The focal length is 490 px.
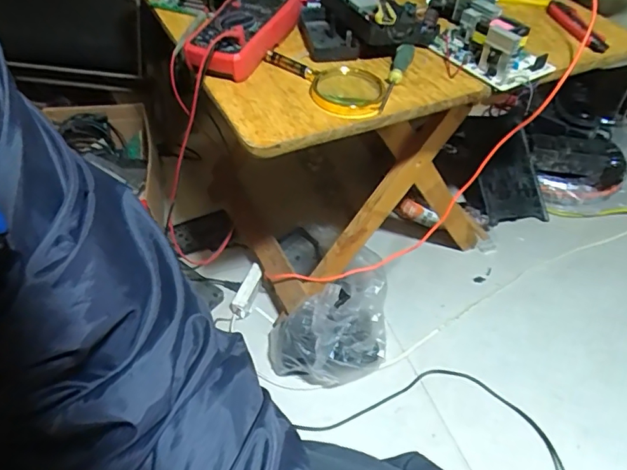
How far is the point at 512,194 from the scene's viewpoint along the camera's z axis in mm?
1211

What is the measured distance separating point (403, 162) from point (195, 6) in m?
0.395

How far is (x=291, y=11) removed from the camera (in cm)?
68.8

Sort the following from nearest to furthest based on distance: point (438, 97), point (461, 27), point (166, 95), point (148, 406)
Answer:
point (148, 406) → point (438, 97) → point (461, 27) → point (166, 95)

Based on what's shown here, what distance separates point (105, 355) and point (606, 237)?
122.4 cm

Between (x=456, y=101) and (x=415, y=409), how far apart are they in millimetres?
559

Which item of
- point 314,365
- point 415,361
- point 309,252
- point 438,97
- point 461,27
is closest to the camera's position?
point 438,97

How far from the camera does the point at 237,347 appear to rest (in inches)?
13.70

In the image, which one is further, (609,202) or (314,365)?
(609,202)

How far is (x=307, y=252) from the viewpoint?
110.7cm

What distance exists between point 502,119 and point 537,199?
0.710 ft

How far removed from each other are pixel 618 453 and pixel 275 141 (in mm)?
811

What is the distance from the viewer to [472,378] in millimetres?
952

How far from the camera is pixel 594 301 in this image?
1069mm

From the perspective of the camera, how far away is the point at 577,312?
3.446 feet

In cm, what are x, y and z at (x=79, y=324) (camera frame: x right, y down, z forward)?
(-11.3, 4.3, 23.9)

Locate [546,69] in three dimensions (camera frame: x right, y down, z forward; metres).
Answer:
(0.306, -0.218, 0.651)

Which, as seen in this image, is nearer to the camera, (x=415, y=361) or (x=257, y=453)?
(x=257, y=453)

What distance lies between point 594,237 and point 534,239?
0.141 metres

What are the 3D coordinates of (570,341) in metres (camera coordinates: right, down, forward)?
(0.520, 0.216, 1.002)

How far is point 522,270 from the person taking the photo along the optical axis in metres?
1.117

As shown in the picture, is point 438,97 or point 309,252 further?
point 309,252

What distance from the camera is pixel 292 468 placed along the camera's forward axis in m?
0.288
